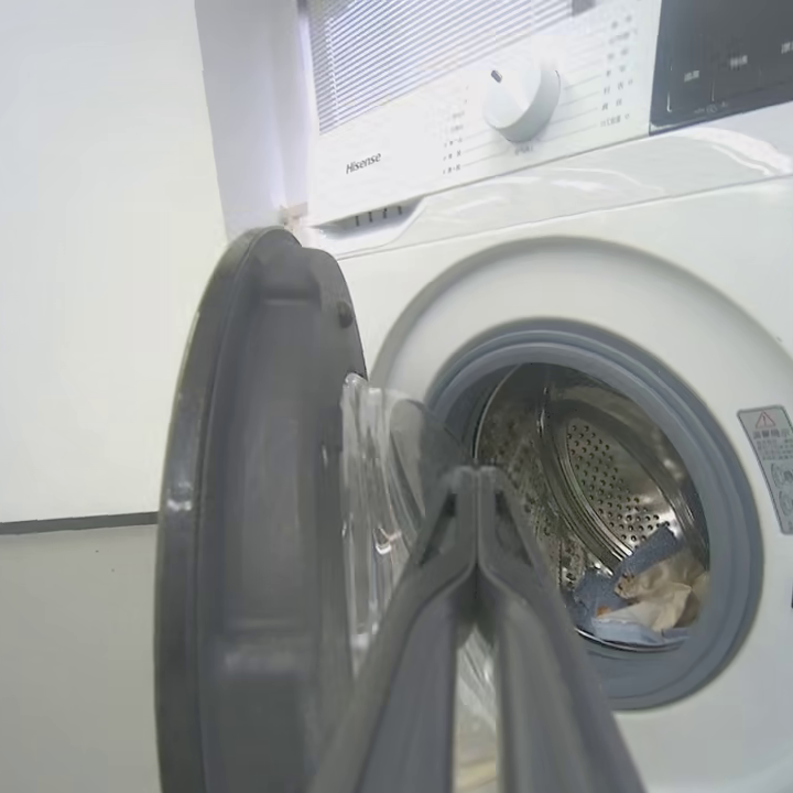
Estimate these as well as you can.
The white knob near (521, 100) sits 36 centimetres from the camera.
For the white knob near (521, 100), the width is 5 centimetres.
